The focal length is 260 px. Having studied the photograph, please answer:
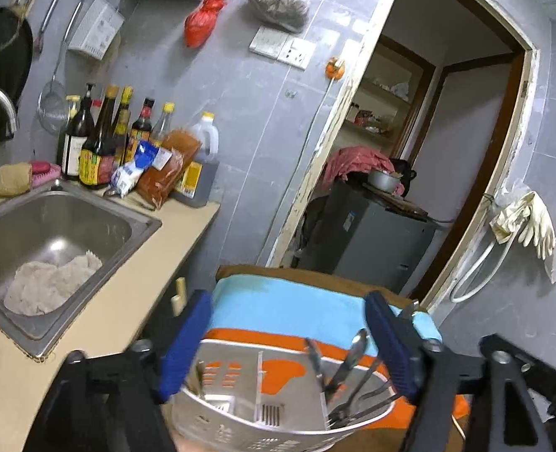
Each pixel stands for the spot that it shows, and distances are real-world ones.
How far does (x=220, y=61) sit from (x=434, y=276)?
1143 mm

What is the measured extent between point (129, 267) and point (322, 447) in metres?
0.380

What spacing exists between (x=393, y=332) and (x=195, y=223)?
58.0 centimetres

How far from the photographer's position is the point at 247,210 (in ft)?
2.551

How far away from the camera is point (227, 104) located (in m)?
0.659

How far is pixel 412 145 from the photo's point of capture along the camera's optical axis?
5.755 ft

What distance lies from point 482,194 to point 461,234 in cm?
19.5

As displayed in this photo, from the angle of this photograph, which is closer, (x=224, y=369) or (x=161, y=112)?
(x=224, y=369)

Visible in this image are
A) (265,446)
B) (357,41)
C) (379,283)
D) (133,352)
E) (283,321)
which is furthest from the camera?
(379,283)

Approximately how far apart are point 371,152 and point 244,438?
1.849 m

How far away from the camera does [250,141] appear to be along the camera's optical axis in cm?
70.0

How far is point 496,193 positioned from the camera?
0.714 metres

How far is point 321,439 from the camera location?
0.493 feet

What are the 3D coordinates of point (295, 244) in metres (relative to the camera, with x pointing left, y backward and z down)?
(-0.127, -1.825, 0.131)

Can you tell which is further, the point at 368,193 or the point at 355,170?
the point at 355,170

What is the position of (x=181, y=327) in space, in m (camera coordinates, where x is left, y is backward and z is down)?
(0.036, -0.084, 0.037)

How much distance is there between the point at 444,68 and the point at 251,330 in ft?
7.363

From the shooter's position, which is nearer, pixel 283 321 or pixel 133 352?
pixel 133 352

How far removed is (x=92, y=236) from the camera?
51.1 cm

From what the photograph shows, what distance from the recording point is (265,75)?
0.626 meters

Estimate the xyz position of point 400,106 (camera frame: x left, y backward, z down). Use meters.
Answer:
(-1.011, -1.809, -1.003)

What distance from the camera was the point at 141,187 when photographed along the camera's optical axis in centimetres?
59.6

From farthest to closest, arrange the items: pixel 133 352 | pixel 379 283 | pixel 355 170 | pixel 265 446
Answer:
1. pixel 355 170
2. pixel 379 283
3. pixel 265 446
4. pixel 133 352
